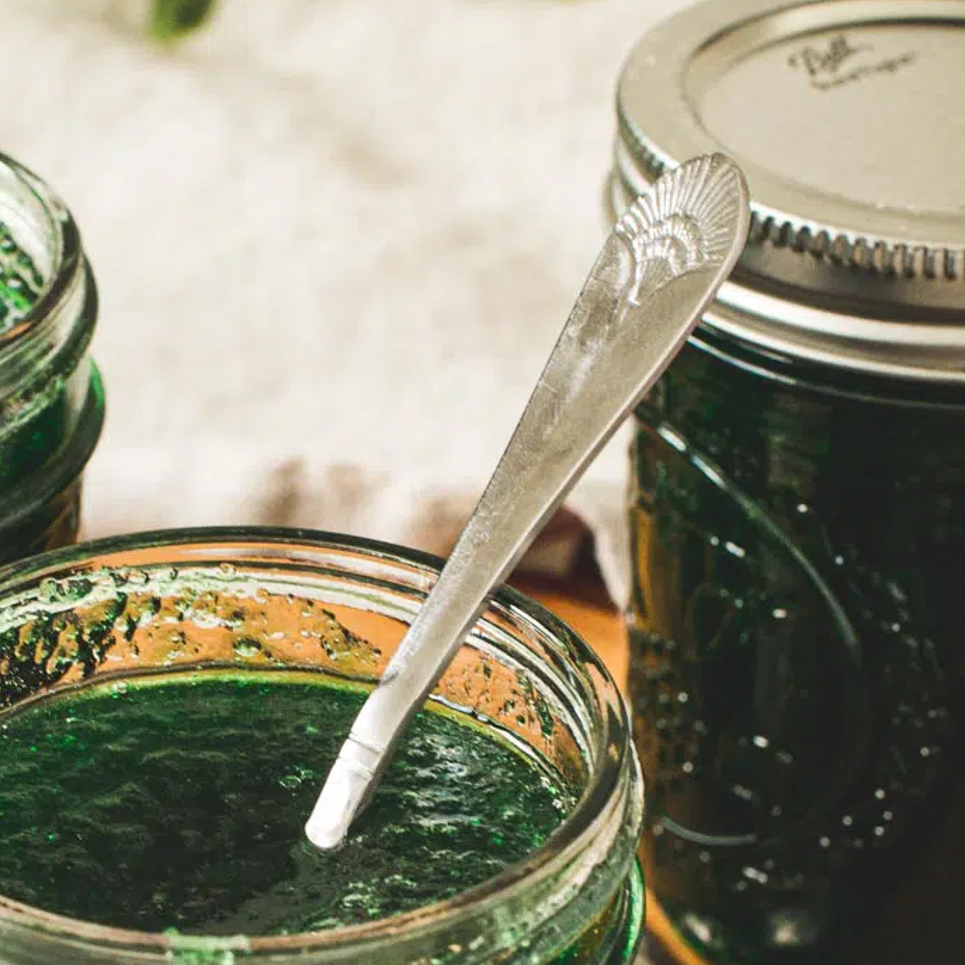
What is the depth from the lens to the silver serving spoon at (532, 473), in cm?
48.0
